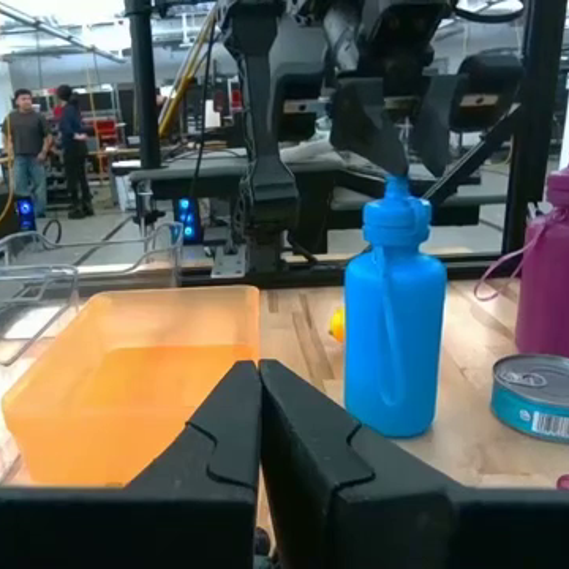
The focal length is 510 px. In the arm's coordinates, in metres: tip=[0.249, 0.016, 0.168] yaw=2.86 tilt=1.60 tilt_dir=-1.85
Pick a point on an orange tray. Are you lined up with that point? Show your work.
Orange tray: pixel (75, 437)
Going straight down, the gripper lands: below the image
Offset right in the image ≈ -0.117 m
Offset up in the image ≈ 0.206 m
Image right, in the arm's axes = (cos(yaw), sin(yaw)) = (cos(2.86), sin(2.86)) = (-0.961, 0.278)
Image up, in the arm's axes = (-sin(yaw), cos(yaw)) = (-0.278, -0.961)
Move = offset right × image right + offset up × image up = -0.117 × (-0.961, 0.278) + 0.206 × (-0.278, -0.961) = (0.055, -0.230) m
Goal = tip + move = (0.249, 0.016) + (0.055, -0.230) = (0.304, -0.214) m
Length of the move = √(0.055² + (-0.230)²) = 0.236 m
Lined up (within 0.02 m)? 0.236 ≥ 0.02, so no
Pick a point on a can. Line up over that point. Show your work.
Can: pixel (557, 394)
Going straight down, the gripper lands: below the image
Offset right in the image ≈ 0.238 m
Offset up in the image ≈ 0.244 m
Image right, in the arm's axes = (cos(yaw), sin(yaw)) = (cos(2.86), sin(2.86)) = (-0.961, 0.278)
Image up, in the arm's axes = (-sin(yaw), cos(yaw)) = (-0.278, -0.961)
Move = offset right × image right + offset up × image up = 0.238 × (-0.961, 0.278) + 0.244 × (-0.278, -0.961) = (-0.297, -0.168) m
Goal = tip + move = (0.249, 0.016) + (-0.297, -0.168) = (-0.048, -0.152) m
Length of the move = √((-0.297)² + (-0.168)²) = 0.341 m
Already lined up (within 0.02 m)? 0.341 ≥ 0.02, so no
